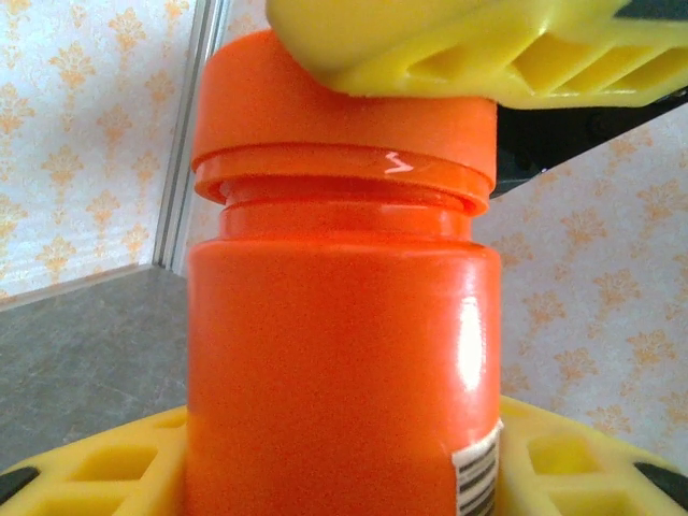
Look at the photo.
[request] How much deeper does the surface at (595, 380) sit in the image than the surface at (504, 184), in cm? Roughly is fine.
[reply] about 47 cm
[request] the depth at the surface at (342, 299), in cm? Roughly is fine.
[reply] about 5 cm
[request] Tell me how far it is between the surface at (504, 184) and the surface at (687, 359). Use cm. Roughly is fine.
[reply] about 62 cm
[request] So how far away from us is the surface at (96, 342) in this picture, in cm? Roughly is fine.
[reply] about 49 cm
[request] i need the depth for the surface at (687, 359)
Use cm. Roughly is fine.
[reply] about 56 cm
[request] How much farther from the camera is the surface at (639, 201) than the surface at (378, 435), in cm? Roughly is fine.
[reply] about 49 cm
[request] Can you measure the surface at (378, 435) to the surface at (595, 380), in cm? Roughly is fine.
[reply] about 67 cm
